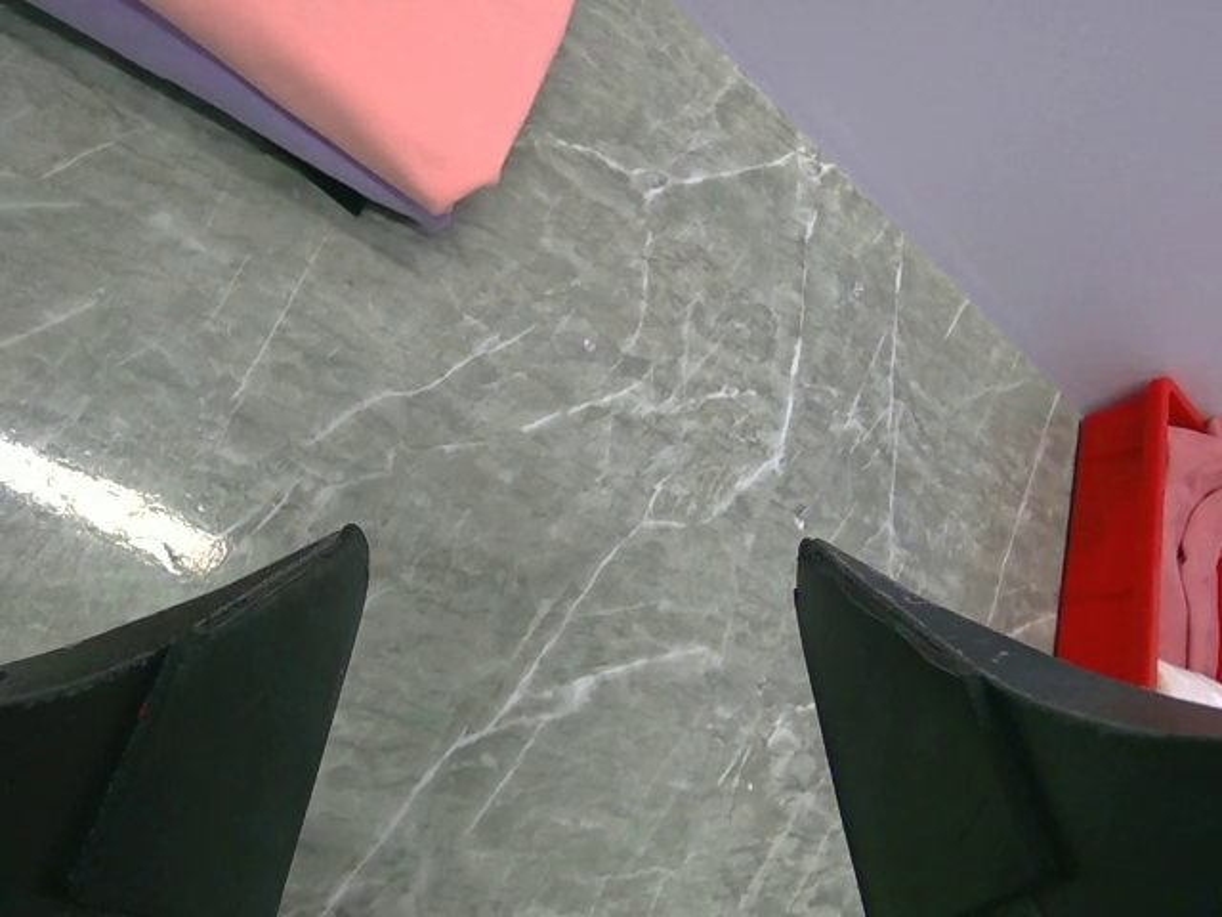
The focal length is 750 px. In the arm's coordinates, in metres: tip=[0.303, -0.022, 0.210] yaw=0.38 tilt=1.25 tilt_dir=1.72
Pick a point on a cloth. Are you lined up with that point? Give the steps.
Cloth: at (422, 86)
Spot straight below the gripper: (322, 621)
Offset right in the picture ≈ -0.005 m (measured parallel to the ground, though from here the point appears right of the landing spot)
Offset up in the picture ≈ 0.208 m
Picture right, in the arm's axes = (cos(yaw), sin(yaw)) = (cos(0.38), sin(0.38)) = (0.929, 0.371)
Picture up, in the arm's axes = (-sin(yaw), cos(yaw)) = (-0.371, 0.929)
Move = offset right * picture right + offset up * picture up = -0.005 * (0.929, 0.371) + 0.208 * (-0.371, 0.929) = (-0.082, 0.191) m
Goal = tip + move = (0.303, -0.022) + (-0.082, 0.191) = (0.221, 0.169) m
Distance to move = sqrt((-0.082)^2 + 0.191^2) = 0.208 m
Lined up (within 0.02 m)? 0.208 >= 0.02, so no
